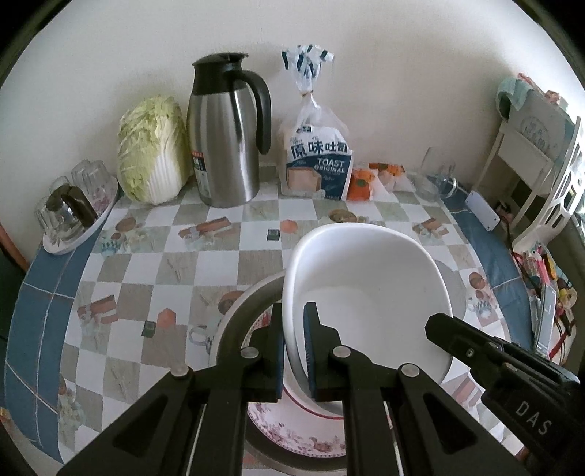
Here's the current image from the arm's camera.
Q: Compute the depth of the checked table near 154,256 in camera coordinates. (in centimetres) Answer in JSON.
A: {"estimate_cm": 32.4}
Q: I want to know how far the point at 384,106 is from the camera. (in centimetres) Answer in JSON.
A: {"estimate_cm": 40.8}
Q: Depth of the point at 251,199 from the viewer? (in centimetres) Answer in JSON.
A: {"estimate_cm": 42.0}
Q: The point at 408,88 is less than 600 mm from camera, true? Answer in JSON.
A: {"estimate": true}
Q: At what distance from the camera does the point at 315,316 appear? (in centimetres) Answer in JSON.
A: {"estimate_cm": 10.1}
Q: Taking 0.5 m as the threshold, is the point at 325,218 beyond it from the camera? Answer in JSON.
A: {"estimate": false}
